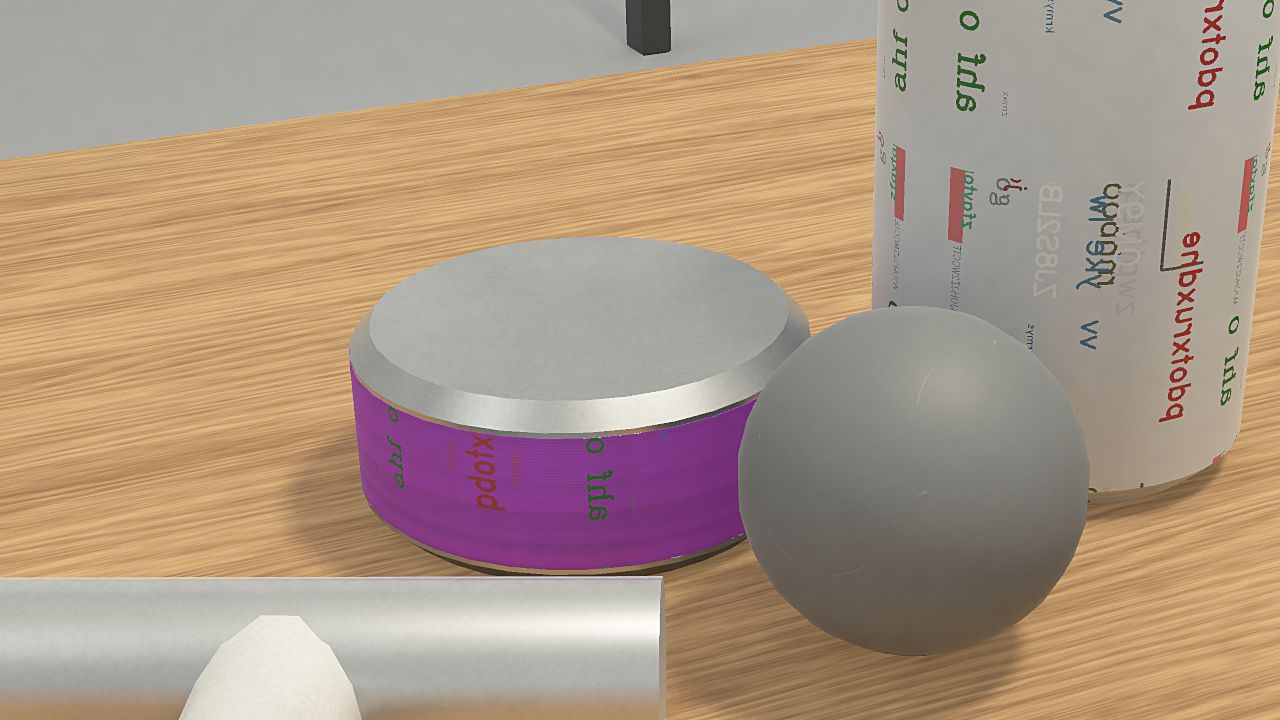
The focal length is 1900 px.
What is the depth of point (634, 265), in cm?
37.0
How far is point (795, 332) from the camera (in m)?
0.343
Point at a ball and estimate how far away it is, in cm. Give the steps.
Pixel: (913, 480)
Edges: (738, 480), (1088, 480)
Span in pixels = 1088 - 738 = 350 px
True span ≈ 5.3 cm
Depth = focal length * true span / span in pixels = 1900 * 5.3 / 350 = 28.8 cm
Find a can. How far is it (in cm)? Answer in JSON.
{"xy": [567, 403], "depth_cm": 31.5}
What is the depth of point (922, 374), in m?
0.281
